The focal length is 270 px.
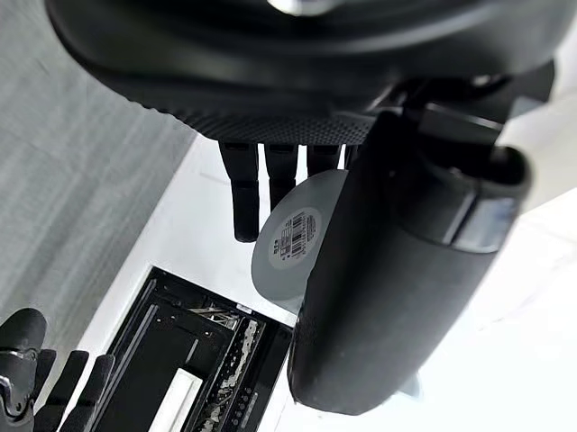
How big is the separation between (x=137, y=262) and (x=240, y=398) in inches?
24.42

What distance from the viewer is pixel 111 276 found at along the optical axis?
1005 mm

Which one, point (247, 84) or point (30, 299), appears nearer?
point (247, 84)

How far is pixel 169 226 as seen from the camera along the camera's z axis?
1.05 meters

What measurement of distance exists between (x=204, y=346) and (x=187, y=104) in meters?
0.68

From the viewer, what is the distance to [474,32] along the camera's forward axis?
0.04 m

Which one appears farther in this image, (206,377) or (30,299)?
(30,299)

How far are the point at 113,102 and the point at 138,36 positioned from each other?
0.97 m

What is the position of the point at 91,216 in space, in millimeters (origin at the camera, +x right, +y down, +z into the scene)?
(-661, -38, 844)

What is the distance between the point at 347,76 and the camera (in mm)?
43

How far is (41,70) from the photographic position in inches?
23.39

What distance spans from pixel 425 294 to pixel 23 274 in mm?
1033

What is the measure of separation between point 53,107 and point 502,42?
3.013ft

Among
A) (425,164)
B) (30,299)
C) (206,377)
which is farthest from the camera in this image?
(30,299)

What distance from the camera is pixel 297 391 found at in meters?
0.06

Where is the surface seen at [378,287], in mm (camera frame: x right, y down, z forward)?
(12, 9, 42)

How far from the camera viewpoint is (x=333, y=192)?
0.10m

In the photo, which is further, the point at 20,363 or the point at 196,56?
the point at 20,363

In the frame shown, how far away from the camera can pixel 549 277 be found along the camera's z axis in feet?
3.14

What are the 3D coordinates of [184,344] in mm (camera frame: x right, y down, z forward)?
(-277, 272, 632)

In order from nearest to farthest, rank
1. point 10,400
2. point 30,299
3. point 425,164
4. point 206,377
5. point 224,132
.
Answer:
point 425,164, point 224,132, point 10,400, point 206,377, point 30,299

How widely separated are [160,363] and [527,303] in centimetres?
117.2

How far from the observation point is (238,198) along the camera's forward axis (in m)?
0.15
